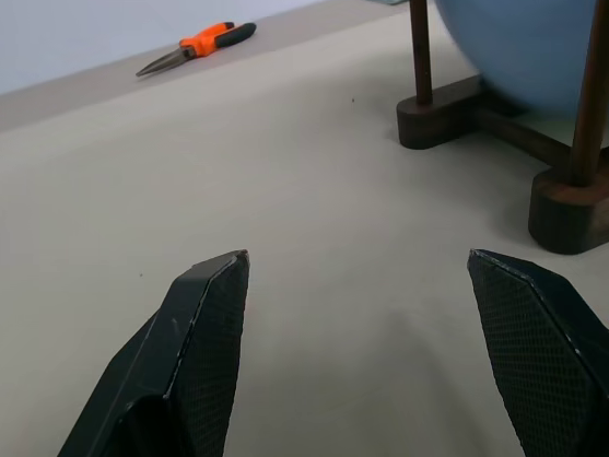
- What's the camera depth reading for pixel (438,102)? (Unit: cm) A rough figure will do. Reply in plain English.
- Close to 21 centimeters.
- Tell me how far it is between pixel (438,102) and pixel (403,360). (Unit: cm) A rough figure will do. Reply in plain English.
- ~14 centimeters
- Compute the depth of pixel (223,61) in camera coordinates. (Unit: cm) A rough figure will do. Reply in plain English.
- 44 centimeters, roughly.
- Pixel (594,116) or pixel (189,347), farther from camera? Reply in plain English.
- It would be pixel (594,116).
